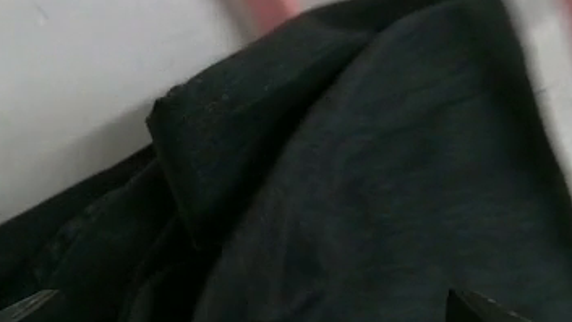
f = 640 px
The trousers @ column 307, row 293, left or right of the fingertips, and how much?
1.5 cm right

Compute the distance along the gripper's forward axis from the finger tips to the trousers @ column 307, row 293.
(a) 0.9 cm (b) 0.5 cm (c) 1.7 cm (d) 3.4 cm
(d)

